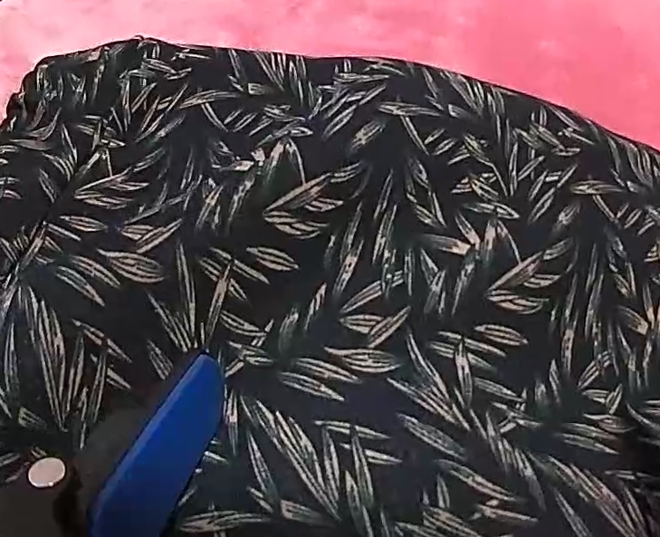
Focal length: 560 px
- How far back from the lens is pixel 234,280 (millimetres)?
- 131 millimetres, roughly.
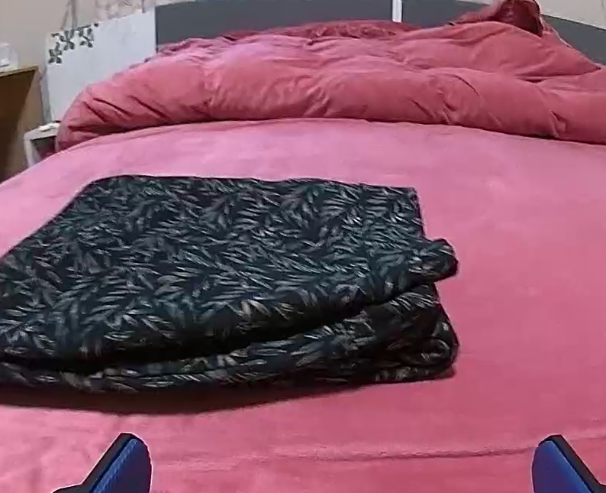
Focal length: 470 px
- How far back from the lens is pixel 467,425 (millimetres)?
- 211 millimetres, roughly.
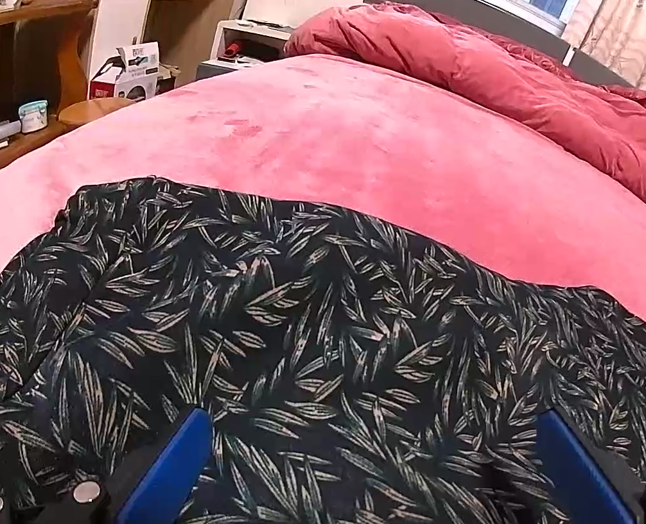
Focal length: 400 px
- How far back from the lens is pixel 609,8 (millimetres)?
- 1188 millimetres, roughly.
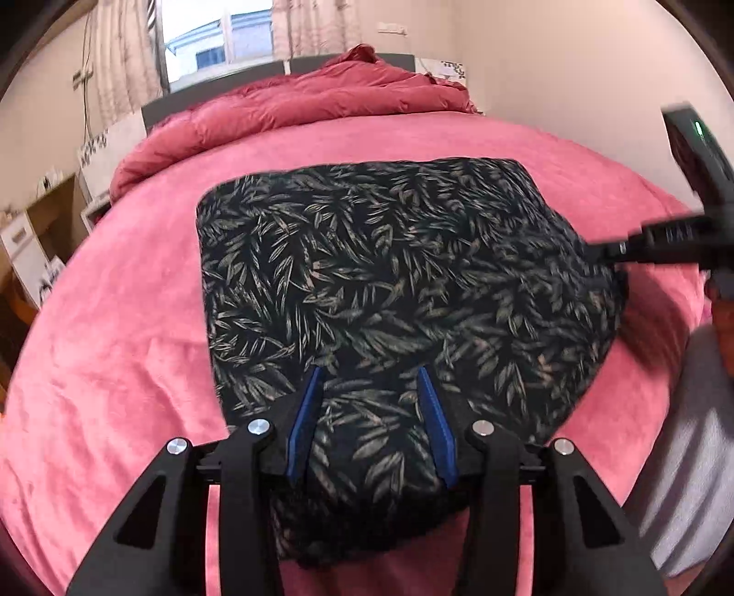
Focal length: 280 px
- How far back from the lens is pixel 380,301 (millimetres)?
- 148 millimetres, roughly.
